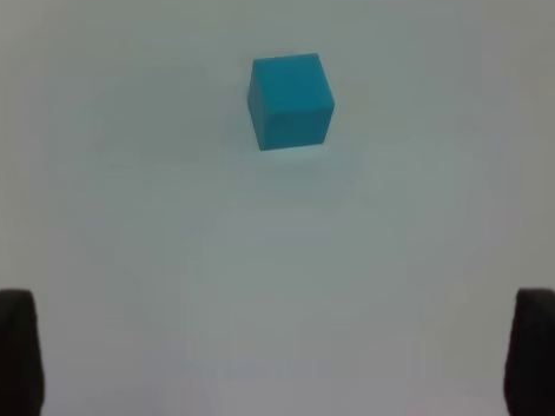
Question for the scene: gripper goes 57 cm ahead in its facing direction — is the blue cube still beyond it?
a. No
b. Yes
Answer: a
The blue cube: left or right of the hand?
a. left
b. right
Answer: b
